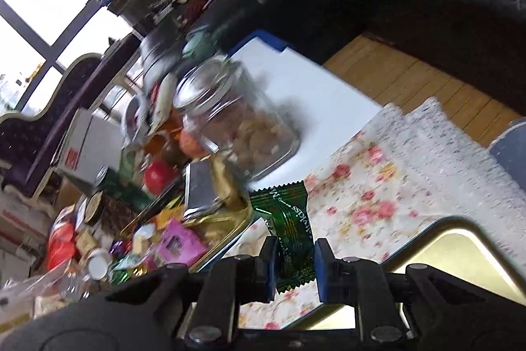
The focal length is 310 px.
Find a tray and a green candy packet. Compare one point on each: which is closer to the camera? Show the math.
Tray: at (454, 245), depth ≈ 30.3 cm
Green candy packet: at (282, 205), depth ≈ 13.9 cm
Depths: 13.9 < 30.3
Answer: green candy packet
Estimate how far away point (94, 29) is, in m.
1.935
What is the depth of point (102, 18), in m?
1.914
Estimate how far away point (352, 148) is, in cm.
40.5
